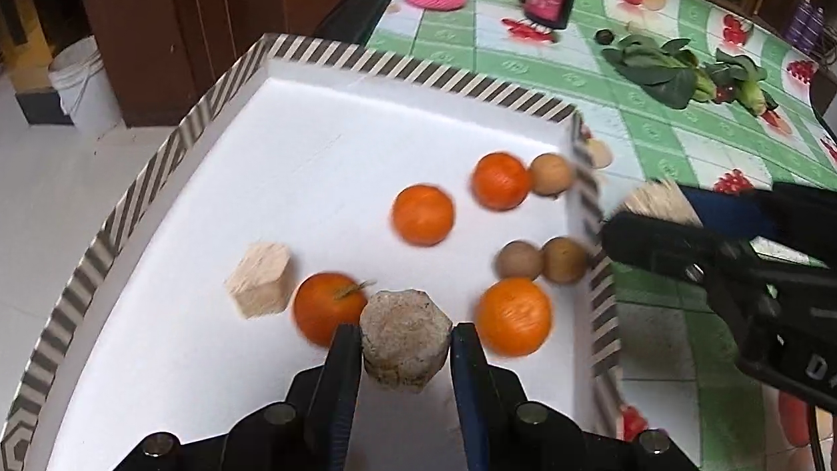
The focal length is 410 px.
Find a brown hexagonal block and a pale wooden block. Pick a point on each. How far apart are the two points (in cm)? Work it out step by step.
Brown hexagonal block: at (404, 338), depth ≈ 11.3 cm
Pale wooden block: at (261, 280), depth ≈ 16.3 cm
Gap in the image plane ≈ 6.0 cm
Depth gap = 16.3 − 11.3 = 5.0 cm
Distance = √(gap in the image plane² + depth gap²) = √(6.0² + 5.0²) = 7.8 cm
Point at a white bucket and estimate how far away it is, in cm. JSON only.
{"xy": [84, 80], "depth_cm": 120.3}
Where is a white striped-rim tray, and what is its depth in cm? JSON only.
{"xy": [304, 125], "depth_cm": 25.4}
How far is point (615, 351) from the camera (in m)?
0.147
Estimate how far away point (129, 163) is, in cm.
129.1
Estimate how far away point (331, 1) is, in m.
1.195
